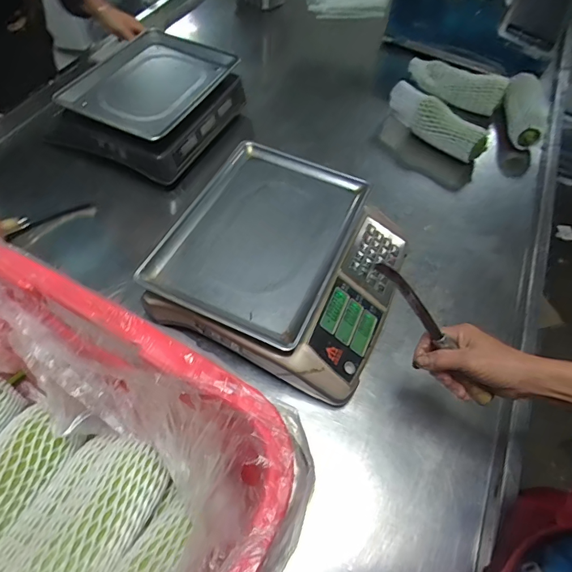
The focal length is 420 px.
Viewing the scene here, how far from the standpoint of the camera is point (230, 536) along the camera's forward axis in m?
0.271

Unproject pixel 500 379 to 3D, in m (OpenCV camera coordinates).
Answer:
(0.225, 0.099, 0.441)

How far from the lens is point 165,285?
57.0 cm

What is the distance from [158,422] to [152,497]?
0.084 metres

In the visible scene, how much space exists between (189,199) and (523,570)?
747mm

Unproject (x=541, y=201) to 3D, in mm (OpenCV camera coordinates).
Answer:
(539, -178, 885)

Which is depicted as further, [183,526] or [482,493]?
[482,493]

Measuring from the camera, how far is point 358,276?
0.660 m

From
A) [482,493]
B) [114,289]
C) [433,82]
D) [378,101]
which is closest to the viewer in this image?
[482,493]

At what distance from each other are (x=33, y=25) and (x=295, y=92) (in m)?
0.736

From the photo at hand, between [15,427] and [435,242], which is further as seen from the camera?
[435,242]

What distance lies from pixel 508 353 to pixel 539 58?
3.126 ft

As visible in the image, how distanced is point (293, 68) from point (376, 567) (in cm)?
128.5

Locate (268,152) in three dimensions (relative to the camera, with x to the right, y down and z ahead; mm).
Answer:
(-30, -231, 725)

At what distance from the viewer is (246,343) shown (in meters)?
0.573

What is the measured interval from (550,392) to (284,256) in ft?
1.212

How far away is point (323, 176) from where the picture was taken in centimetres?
70.3

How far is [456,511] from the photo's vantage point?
543 millimetres

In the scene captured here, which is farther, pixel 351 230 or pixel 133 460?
pixel 351 230

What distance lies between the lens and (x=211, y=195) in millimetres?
670

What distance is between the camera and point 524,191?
910 mm

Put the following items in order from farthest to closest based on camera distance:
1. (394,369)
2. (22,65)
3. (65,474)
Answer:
1. (22,65)
2. (394,369)
3. (65,474)

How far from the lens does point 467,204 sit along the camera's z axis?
2.778 ft
